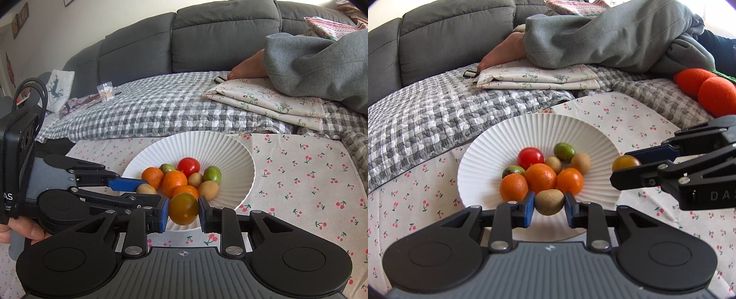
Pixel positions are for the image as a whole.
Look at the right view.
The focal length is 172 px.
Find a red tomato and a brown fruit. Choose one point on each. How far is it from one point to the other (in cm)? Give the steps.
Red tomato: at (530, 157), depth ≈ 22.9 cm
Brown fruit: at (549, 201), depth ≈ 14.1 cm
Difference in the image plane ≈ 4.5 cm
Depth difference = 22.9 − 14.1 = 8.8 cm
Total distance = √(difference in the image plane² + depth difference²) = √(4.5² + 8.8²) = 9.9 cm
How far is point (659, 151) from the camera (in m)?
0.135
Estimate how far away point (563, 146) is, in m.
0.239
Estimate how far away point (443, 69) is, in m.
0.567
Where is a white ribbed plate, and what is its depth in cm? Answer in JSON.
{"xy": [496, 147], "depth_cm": 25.4}
